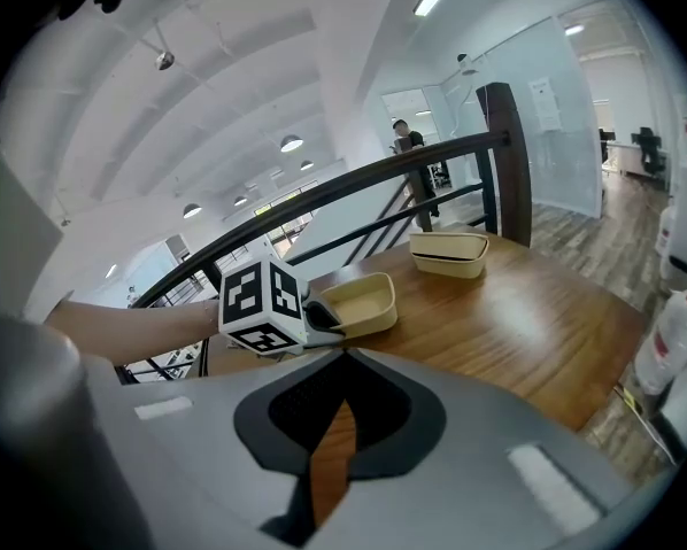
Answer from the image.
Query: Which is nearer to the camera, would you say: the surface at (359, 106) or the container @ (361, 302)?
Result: the container @ (361, 302)
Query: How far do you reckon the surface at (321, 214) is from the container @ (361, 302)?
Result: around 6.4 feet
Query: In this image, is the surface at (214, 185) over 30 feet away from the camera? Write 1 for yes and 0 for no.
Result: 0
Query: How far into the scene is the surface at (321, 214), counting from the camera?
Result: around 6.9 feet
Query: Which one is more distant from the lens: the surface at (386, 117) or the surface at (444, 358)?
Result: the surface at (386, 117)
